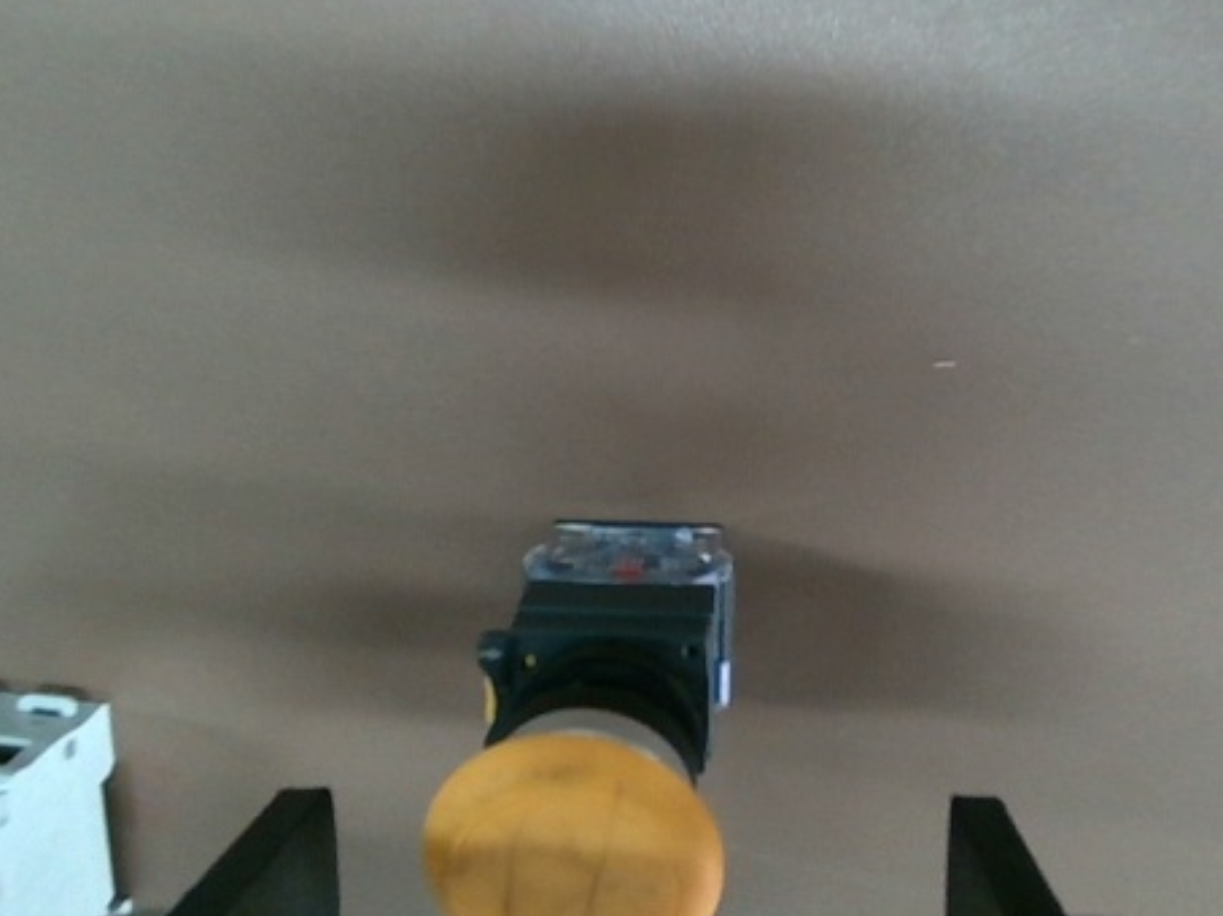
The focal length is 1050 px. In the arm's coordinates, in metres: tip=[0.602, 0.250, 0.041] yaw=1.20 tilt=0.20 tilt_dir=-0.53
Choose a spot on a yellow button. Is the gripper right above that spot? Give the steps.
Yellow button: pixel (575, 858)
Where the gripper would land: (652, 822)
Offset right in the image ≈ -0.007 m
Offset up in the image ≈ 0.018 m (as if seen from straight overhead; perspective puts the point's pixel below the landing spot)
Image right, in the arm's axes = (cos(yaw), sin(yaw)) = (cos(1.20), sin(1.20)) = (0.362, 0.932)
Image up, in the arm's axes = (-sin(yaw), cos(yaw)) = (-0.932, 0.362)
Move = offset right × image right + offset up × image up = -0.007 × (0.362, 0.932) + 0.018 × (-0.932, 0.362) = (-0.019, 0.000) m
New position = tip + move = (0.602, 0.250) + (-0.019, 0.000) = (0.583, 0.250) m
Length of the move = √((-0.019)² + 0.000²) = 0.019 m
Lined up (within 0.02 m)? 0.019 < 0.02, so yes
